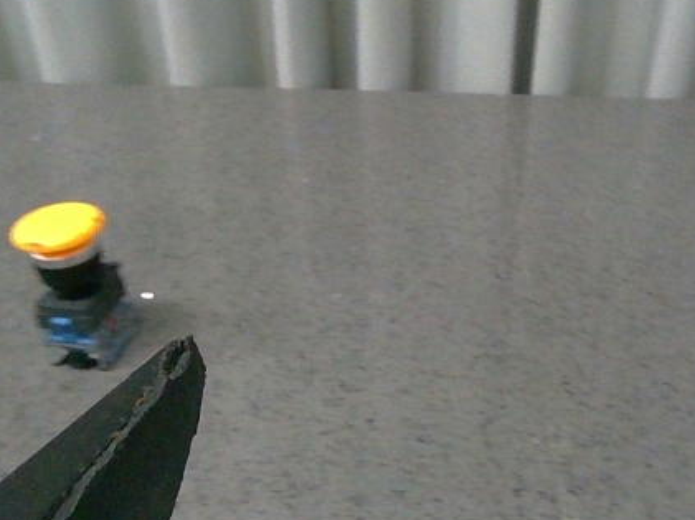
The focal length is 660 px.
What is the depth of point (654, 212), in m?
0.45
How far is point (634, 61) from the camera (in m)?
0.66
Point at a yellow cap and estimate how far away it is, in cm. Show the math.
Position in the image: (61, 228)
Endpoints: (10, 229), (101, 229)
Size in pixels = 101 - 10 = 91 px
Physical size: about 3.7 cm
Distance from the camera = focal length * physical size / size in pixels = 660 * 3.7 / 91 = 26.8 cm
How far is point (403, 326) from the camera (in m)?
0.35
